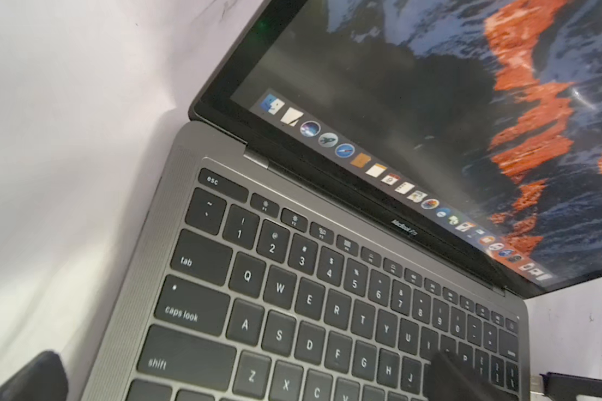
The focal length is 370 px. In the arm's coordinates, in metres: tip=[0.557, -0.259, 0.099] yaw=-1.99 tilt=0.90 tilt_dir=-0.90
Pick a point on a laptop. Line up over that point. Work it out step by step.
Laptop: pixel (303, 323)
Going straight down, the gripper lands at: (171, 342)
Offset right in the image ≈ 0.066 m
Offset up in the image ≈ 0.003 m
Image right, in the arm's axes = (cos(yaw), sin(yaw)) = (cos(-1.99), sin(-1.99)) = (-0.407, -0.913)
Image up, in the arm's axes = (-sin(yaw), cos(yaw)) = (0.913, -0.407)
Move = offset right × image right + offset up × image up = 0.066 × (-0.407, -0.913) + 0.003 × (0.913, -0.407) = (-0.024, -0.061) m
New position = tip + move = (0.557, -0.259) + (-0.024, -0.061) = (0.533, -0.320) m
Length of the move = √((-0.024)² + (-0.061)²) = 0.066 m
Lined up before the move (within 0.02 m)? 0.066 ≥ 0.02, so no
